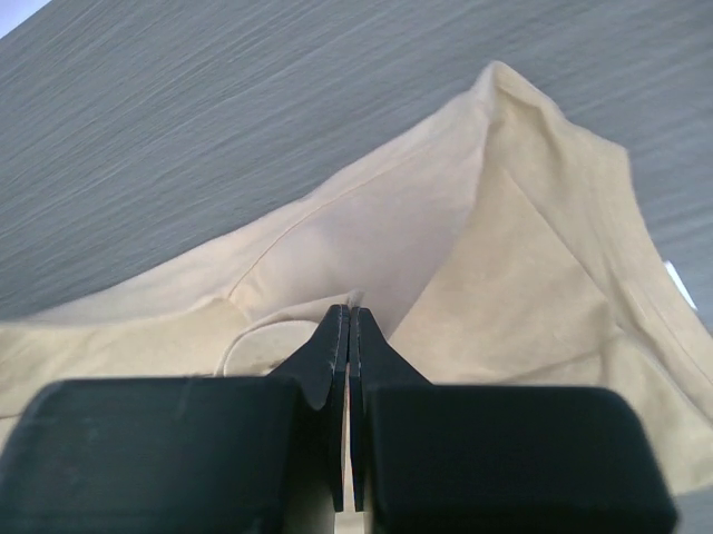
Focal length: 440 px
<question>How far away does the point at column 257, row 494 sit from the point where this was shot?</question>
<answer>32 millimeters or so.</answer>
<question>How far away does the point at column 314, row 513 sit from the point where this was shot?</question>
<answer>66 millimeters or so.</answer>
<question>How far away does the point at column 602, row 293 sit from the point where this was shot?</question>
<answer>262 millimeters or so.</answer>
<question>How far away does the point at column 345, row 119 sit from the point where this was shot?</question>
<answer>326 millimeters or so.</answer>
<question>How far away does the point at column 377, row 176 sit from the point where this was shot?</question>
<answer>309 millimeters or so.</answer>
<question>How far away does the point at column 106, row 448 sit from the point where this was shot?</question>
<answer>32 millimeters or so.</answer>
